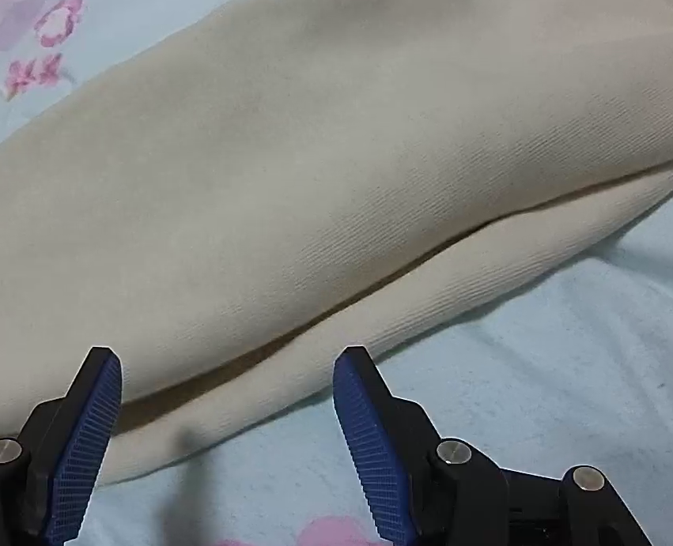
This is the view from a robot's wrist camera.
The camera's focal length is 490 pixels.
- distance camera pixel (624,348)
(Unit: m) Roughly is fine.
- 0.12 m.
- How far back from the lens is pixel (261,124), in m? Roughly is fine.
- 0.20 m.
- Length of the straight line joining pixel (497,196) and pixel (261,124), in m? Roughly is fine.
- 0.10 m.
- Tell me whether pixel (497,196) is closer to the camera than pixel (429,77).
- Yes.
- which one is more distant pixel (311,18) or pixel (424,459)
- Pixel (311,18).
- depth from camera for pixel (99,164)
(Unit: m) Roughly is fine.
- 0.21 m.
